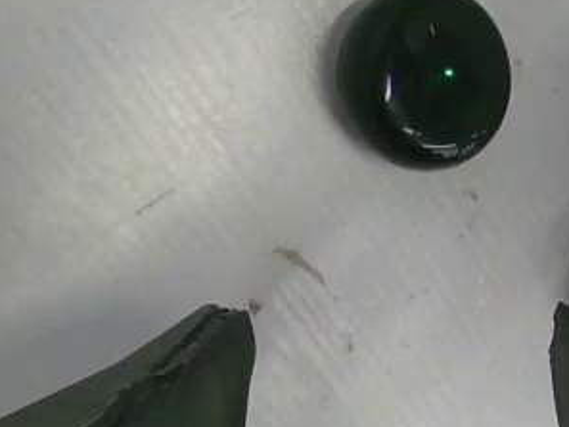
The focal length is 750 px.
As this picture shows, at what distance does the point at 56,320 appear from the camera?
0.580 feet

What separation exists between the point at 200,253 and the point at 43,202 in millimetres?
37

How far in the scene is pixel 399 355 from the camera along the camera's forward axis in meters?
0.21

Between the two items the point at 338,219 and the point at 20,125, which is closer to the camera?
the point at 20,125

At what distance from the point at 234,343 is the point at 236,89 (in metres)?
0.07

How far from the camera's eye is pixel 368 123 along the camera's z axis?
190 millimetres

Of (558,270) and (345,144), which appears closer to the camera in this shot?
(345,144)

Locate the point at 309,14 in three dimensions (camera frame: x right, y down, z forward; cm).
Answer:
(0.7, -5.1, 19.6)

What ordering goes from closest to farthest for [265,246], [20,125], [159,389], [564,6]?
[159,389], [20,125], [265,246], [564,6]

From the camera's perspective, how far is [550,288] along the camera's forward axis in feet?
0.74

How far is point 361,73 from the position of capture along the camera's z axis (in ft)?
0.61

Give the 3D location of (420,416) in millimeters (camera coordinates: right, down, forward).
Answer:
(39, 58, 211)

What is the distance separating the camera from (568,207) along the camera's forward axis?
22.8 centimetres

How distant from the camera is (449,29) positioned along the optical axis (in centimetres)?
18.8

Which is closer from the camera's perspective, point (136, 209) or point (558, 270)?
point (136, 209)

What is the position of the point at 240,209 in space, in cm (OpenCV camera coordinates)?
(-1.0, -0.1, 19.1)

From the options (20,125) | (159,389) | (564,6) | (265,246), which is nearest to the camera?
(159,389)

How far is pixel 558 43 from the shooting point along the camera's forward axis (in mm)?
225

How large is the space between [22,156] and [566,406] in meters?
0.12

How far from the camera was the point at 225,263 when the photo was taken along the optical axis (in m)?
0.19

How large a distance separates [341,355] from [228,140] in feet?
0.21

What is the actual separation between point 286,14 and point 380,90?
3.2 cm
